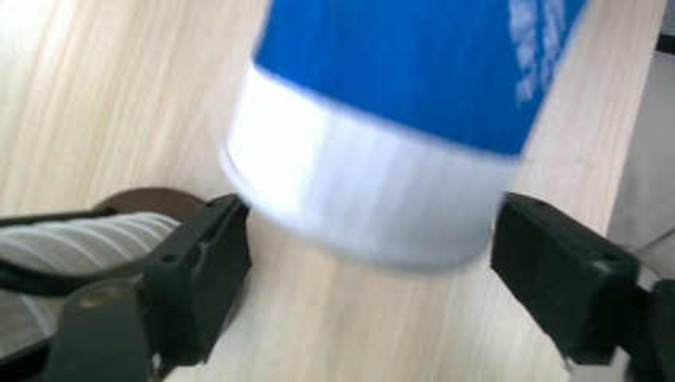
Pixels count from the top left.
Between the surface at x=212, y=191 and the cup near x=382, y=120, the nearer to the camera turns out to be the cup near x=382, y=120.
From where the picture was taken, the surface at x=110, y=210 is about 8 inches away.
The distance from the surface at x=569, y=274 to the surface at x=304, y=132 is 2 inches.
